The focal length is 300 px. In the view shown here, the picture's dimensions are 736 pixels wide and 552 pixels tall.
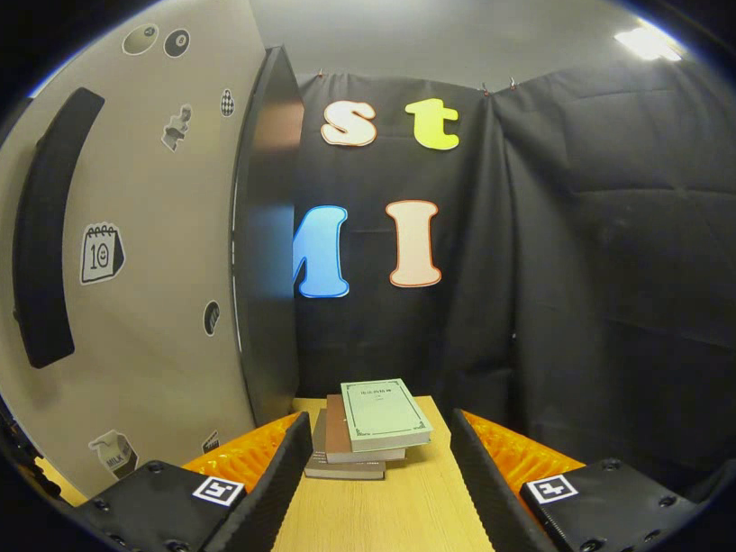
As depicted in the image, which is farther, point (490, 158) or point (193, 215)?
point (490, 158)

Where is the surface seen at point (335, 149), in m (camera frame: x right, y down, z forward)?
(-0.104, -0.454, 0.824)

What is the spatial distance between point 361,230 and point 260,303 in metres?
0.480

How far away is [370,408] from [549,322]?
0.547 m

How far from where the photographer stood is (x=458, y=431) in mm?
117

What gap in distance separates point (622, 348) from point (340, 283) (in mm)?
792

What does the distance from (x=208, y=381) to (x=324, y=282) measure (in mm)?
566

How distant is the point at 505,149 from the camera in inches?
33.24

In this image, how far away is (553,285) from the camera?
67.9 centimetres

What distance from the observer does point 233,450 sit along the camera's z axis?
9.1 cm

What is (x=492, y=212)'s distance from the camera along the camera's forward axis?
86.2cm

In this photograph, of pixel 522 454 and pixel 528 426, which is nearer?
pixel 522 454

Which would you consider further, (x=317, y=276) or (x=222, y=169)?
(x=317, y=276)

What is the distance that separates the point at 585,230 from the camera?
588mm

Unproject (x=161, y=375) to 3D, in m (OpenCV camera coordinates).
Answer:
(-0.182, 0.093, 0.190)

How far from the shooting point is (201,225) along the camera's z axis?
0.273 m

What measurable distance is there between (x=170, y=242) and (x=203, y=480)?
0.765 ft

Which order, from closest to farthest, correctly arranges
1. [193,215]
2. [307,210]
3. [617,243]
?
[193,215], [617,243], [307,210]

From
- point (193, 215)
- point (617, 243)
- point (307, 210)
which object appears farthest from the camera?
point (307, 210)

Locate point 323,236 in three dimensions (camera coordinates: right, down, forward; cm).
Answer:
(-12.6, -13.0, 81.2)

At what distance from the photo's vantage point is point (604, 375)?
0.493 metres

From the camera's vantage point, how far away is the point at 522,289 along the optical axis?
30.65 inches

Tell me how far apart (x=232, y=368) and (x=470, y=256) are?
2.521 feet
